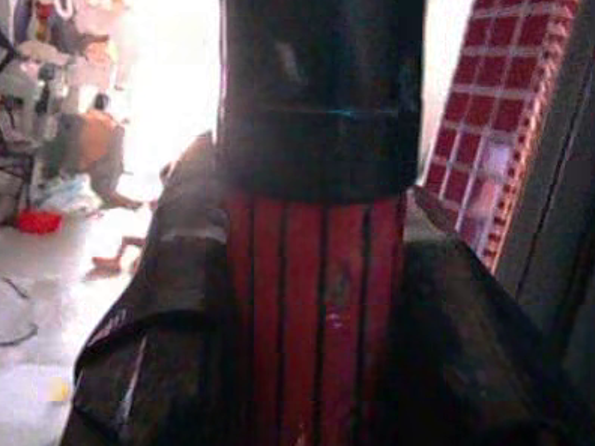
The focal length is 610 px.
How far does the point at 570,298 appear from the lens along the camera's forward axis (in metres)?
0.760

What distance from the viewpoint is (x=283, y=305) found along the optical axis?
66 mm

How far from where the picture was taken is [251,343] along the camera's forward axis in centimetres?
7.0

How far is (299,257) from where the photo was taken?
6.4cm

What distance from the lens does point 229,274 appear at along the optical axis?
7.0cm

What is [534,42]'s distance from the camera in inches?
28.17

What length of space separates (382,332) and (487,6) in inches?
31.57

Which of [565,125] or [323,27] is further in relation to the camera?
[565,125]

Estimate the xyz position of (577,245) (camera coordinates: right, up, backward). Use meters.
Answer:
(0.328, -0.025, -0.746)

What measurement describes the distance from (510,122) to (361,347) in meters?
0.720

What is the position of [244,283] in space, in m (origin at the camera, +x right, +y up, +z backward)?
(-0.006, -0.007, -0.068)

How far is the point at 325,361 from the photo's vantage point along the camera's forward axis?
0.224ft

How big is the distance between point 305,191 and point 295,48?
14mm

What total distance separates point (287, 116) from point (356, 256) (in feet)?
0.053

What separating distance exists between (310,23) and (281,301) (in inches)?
1.14

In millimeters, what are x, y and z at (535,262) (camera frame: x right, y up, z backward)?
(280, -45, -748)

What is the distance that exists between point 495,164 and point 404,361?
28.17 inches

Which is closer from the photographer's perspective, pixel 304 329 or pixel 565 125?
pixel 304 329

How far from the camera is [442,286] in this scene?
70 mm

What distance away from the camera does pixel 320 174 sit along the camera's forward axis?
0.061 meters
